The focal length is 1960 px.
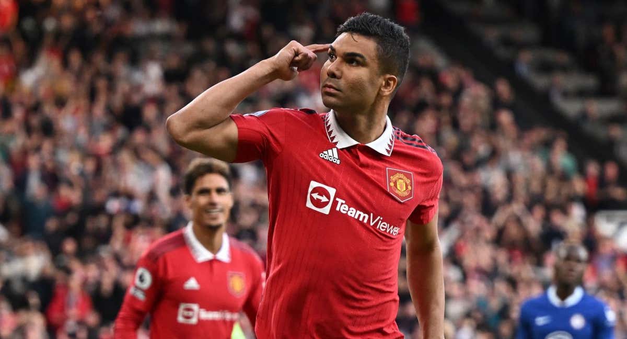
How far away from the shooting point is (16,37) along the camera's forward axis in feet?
112

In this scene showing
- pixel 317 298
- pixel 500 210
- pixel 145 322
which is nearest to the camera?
pixel 317 298

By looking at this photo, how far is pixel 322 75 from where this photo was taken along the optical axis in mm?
8461

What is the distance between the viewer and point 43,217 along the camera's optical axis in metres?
27.7

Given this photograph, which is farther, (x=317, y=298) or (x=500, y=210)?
(x=500, y=210)

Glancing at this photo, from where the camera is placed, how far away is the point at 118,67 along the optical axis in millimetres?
34312

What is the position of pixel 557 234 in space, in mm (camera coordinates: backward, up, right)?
(-34469, -1133, 4291)

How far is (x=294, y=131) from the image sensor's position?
8547 mm

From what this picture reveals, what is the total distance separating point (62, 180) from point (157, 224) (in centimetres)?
234

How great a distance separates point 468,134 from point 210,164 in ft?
82.6

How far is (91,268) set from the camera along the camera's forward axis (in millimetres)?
24516

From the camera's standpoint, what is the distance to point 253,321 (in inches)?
566

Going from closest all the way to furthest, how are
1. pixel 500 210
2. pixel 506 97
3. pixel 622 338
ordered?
1. pixel 622 338
2. pixel 500 210
3. pixel 506 97

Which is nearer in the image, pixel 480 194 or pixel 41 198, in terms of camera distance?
pixel 41 198

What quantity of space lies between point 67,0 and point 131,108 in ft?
8.56

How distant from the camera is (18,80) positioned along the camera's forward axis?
108 ft

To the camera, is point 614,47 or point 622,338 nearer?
point 622,338

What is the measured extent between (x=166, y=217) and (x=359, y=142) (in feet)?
62.5

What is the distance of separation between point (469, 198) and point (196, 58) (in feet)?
21.9

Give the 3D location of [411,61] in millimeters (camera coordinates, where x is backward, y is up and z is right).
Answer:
(-43125, 2360, 2153)

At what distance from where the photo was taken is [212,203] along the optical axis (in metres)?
13.6

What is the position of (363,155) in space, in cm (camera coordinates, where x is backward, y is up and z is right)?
(-866, 6, 22)

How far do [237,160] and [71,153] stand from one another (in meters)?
21.0
